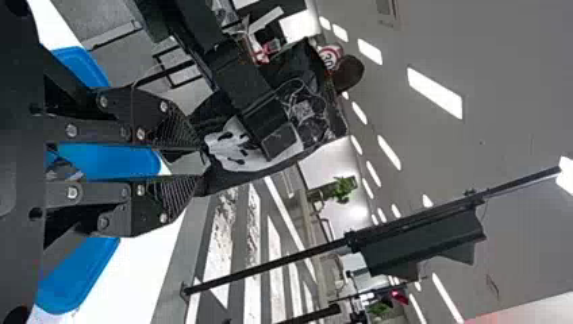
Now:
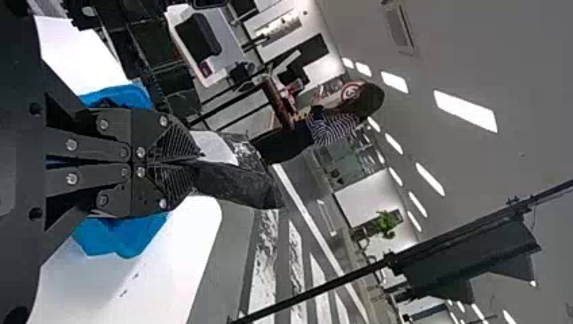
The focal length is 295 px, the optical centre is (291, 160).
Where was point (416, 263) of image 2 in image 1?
[374, 244]
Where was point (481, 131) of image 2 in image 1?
[446, 115]
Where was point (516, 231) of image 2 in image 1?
[468, 220]
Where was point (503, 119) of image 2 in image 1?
[468, 106]
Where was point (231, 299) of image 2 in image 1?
[188, 264]
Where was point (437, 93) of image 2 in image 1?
[410, 71]
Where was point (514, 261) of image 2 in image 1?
[460, 247]
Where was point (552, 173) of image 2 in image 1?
[500, 163]
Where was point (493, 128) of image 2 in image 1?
[458, 114]
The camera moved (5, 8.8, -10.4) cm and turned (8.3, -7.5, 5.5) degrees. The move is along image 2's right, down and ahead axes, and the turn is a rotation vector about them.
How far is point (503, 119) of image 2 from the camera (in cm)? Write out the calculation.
Same point in image 1: (468, 106)
Lens distortion: small
Corrected for the turn = (468, 106) rotated by (-8.3, 7.5, -5.5) degrees = (516, 127)
Shift in x = 516 - 503 = 13 px
Pixels from centre = 516 - 291 = 225 px
Depth = (focal length * move right - pixels from centre * move ahead) / shift = (295 * 5 - 225 * (-10.4)) / 13 = (1475 - (-2340)) / 13 = 3815 / 13 = 293.5 cm
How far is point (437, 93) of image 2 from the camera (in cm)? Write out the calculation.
Same point in image 1: (410, 71)
Lens distortion: small
Corrected for the turn = (410, 71) rotated by (-8.3, 7.5, -5.5) degrees = (445, 99)
Shift in x = 445 - 437 = 8 px, too small to triangulate
Depth: about 393.4 cm
